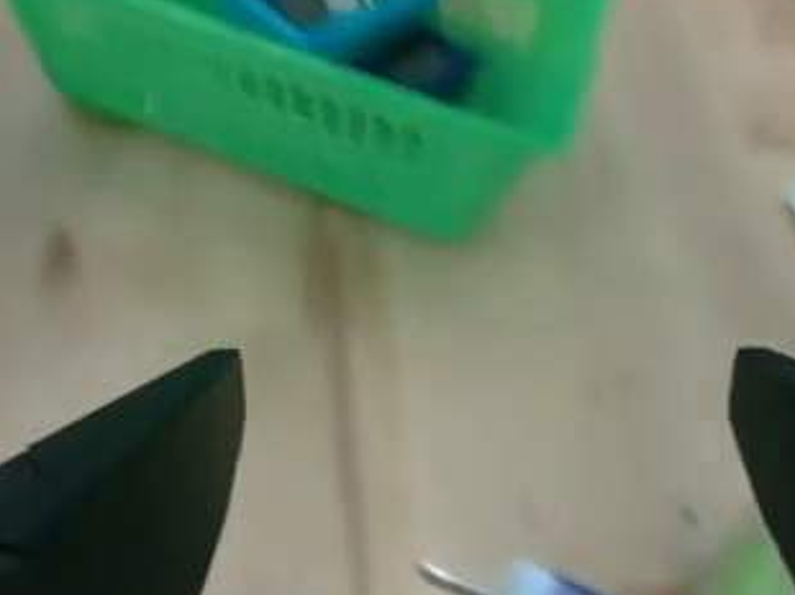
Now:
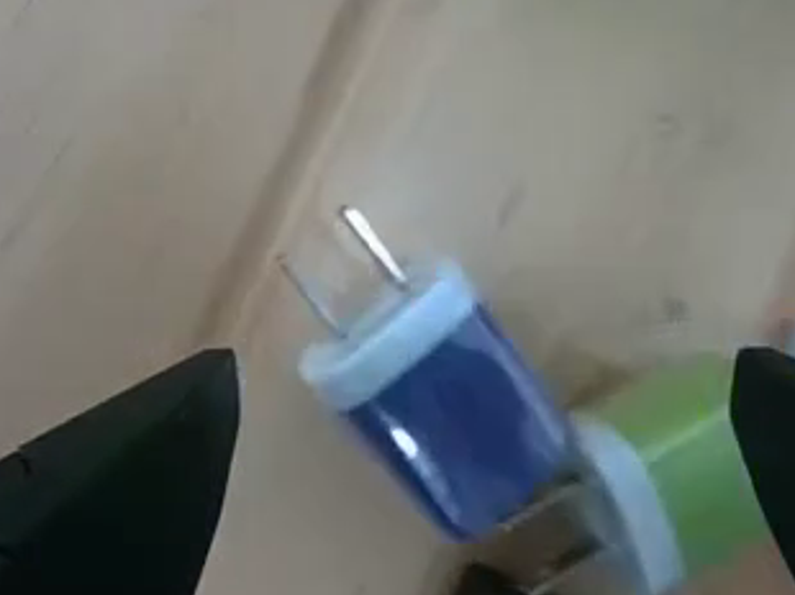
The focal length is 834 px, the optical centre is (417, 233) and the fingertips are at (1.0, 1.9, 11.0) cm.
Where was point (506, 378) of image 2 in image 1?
out of view
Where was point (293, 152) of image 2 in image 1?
[359, 552]
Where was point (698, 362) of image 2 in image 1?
[731, 546]
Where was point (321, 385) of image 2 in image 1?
out of view
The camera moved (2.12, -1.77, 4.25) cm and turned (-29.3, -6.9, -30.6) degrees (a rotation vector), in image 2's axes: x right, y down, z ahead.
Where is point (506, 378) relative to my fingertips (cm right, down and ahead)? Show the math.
In image 1: out of view, so can't triangulate
Estimated depth ≈ 12.2 cm
Right of the camera = (x - centre x) * depth / focal length = (506 - 417) * 12.2 / 834 = 1.3 cm
Down from the camera = (y - centre y) * depth / focal length = (378 - 233) * 12.2 / 834 = 2.1 cm
From the fingertips = (right, down, depth) - fingertips = (1.3, 2.1, 12.2) - (1.0, 1.9, 11.0) = (0.3, 0.2, 1.2) cm
Between the fingers? maybe
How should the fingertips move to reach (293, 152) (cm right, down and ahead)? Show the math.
In image 1: (359, 552)
Lens distortion: small
Corrected for the turn = (359, 552) rotated by (29.3, 6.9, 30.6) degrees = (422, 85)
Parallax in x = 422 - 293 = 129 px
Pixels from centre = 422 - 417 = 5 px
Depth = (focal length * move right - pixels from centre * move ahead) / parallax = (834 * 2.12 - 5 * 4.25) / 129 = (1768.08 - 21.25) / 129 = 1746.83 / 129 = 13.5 cm
Right of the camera = (x - centre x) * depth / focal length = (293 - 417) * 13.5 / 834 = -2.0 cm
Down from the camera = (y - centre y) * depth / focal length = (152 - 233) * 13.5 / 834 = -1.3 cm
From the fingertips = (right, down, depth) - fingertips = (-2.0, -1.3, 13.5) - (1.0, 1.9, 11.0) = (-3.0, -3.2, 2.5) cm
Between the fingers? no
